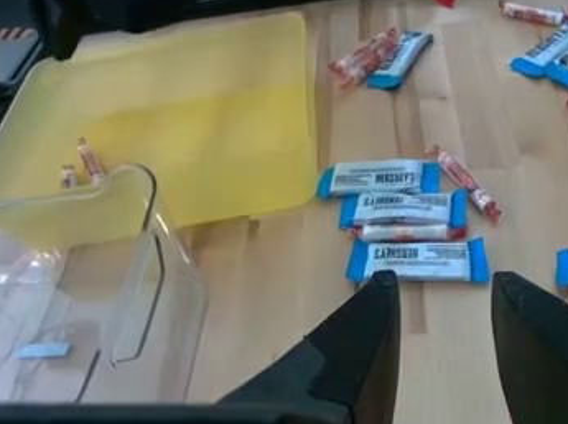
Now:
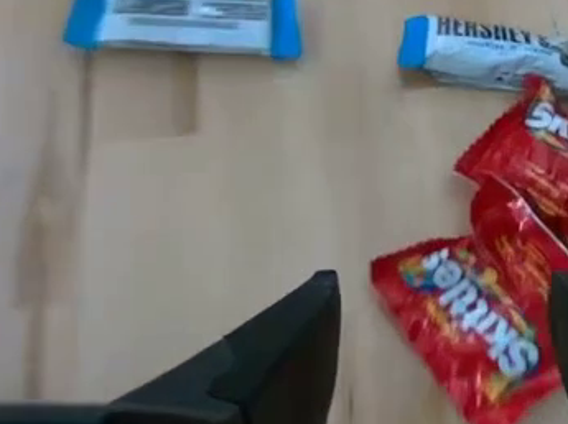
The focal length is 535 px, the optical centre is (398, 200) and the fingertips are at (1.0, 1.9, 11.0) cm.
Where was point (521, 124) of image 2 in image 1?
out of view
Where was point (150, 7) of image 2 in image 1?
[395, 253]
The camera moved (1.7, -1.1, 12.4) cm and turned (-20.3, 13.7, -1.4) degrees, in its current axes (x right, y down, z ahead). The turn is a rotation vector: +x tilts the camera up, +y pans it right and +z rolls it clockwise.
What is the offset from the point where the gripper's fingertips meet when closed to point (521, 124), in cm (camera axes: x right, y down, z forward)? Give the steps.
Same point in image 1: out of view, so can't triangulate
Depth by eye ~ 21.9 cm
Right of the camera = (x - centre x) * depth / focal length = (521 - 398) * 21.9 / 535 = 5.0 cm
Down from the camera = (y - centre y) * depth / focal length = (124 - 200) * 21.9 / 535 = -3.1 cm
From the fingertips = (right, down, depth) - fingertips = (5.0, -3.1, 21.9) - (1.0, 1.9, 11.0) = (4.0, -5.0, 10.9) cm
Between the fingers? no
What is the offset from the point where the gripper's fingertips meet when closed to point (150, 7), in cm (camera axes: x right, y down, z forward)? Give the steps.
Same point in image 1: (395, 253)
Lens distortion: small
With the camera's turn undone = (395, 253) rotated by (20.3, -13.7, 1.4) degrees = (262, 56)
Parallax in x = 262 - 150 = 112 px
Pixels from centre = 262 - 398 = -136 px
Depth = (focal length * move right - pixels from centre * move ahead) / parallax = (535 * 1.7 - (-136) * 12.4) / 112 = (909.5 - (-1686.4)) / 112 = 2595.9 / 112 = 23.2 cm
Right of the camera = (x - centre x) * depth / focal length = (150 - 398) * 23.2 / 535 = -10.8 cm
Down from the camera = (y - centre y) * depth / focal length = (7 - 200) * 23.2 / 535 = -8.4 cm
From the fingertips = (right, down, depth) - fingertips = (-10.8, -8.4, 23.2) - (1.0, 1.9, 11.0) = (-11.8, -10.3, 12.2) cm
Between the fingers? no
